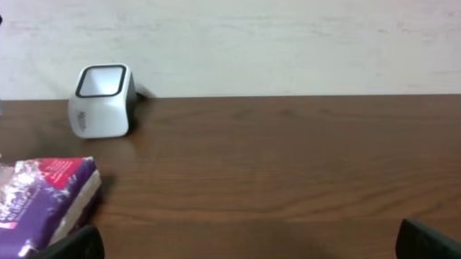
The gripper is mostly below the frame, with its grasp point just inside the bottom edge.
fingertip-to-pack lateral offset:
20 cm to the left
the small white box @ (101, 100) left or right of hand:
Left
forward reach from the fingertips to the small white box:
36 cm
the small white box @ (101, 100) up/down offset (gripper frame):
5 cm down
